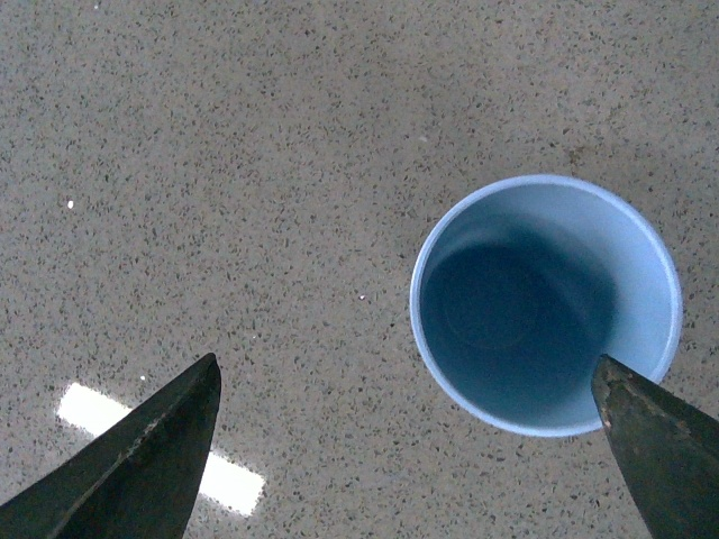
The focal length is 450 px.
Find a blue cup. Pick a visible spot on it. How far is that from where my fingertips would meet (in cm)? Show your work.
Where the fingertips would meet: at (398, 370), depth ~ 10.2 cm
Blue cup: at (543, 275), depth ~ 22.5 cm
Forward = object depth - fingertip depth = 22.5 - 10.2 = 12.3 cm
Right of the fingertips ~ 8.4 cm
Down from the fingertips ~ -2.1 cm
Distance = sqrt(forward**2 + right**2 + down**2) = sqrt(12.3**2 + 8.4**2 + (-2.1)**2) = 15.0 cm
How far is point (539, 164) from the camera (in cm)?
23.7
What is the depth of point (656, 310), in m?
0.135
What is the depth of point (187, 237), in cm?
25.6
